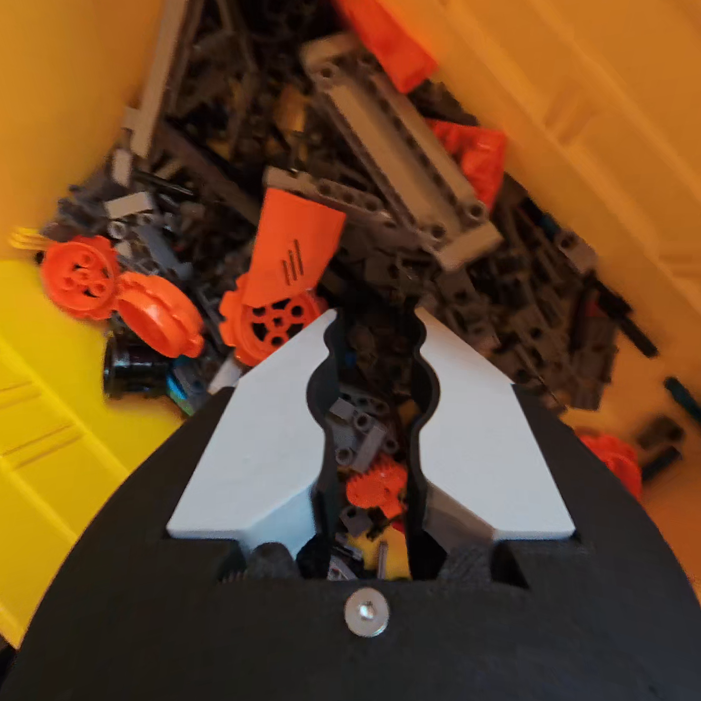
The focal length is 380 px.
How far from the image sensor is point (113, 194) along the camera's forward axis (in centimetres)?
17.7

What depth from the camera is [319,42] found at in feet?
0.413

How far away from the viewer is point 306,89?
151 mm

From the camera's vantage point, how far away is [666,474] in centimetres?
14.8

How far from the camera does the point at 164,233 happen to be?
171 millimetres

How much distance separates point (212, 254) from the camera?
16.0 centimetres

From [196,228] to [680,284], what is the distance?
0.172 metres

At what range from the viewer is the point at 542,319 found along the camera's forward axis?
136mm

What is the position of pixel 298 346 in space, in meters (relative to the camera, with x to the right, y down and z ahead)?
(-0.014, -0.001, 0.110)

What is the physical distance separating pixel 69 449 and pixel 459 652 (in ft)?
0.541

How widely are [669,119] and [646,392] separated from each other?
120 millimetres

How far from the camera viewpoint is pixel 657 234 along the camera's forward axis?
9.1 cm

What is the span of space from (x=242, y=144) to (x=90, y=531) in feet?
0.465

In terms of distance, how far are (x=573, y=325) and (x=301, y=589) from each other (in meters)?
0.138

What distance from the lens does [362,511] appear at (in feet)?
0.613

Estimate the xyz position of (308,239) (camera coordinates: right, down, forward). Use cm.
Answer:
(-1.3, -3.8, 13.2)

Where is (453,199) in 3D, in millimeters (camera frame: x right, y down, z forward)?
(34, -49, 120)

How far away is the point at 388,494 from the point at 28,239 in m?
0.199
